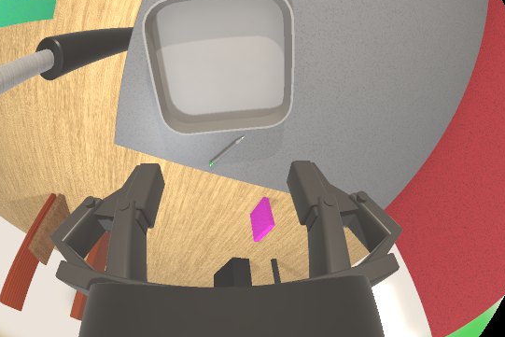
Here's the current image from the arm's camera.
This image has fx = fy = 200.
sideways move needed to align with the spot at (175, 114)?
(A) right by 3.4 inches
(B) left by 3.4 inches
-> B
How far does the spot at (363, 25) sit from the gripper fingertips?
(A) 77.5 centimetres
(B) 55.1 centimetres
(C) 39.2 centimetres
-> C
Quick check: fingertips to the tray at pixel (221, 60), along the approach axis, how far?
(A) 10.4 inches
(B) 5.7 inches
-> A
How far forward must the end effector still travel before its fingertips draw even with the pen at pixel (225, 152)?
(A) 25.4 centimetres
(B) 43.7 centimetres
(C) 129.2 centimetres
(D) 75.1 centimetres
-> A
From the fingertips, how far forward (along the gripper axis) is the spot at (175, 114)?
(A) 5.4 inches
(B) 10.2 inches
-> B
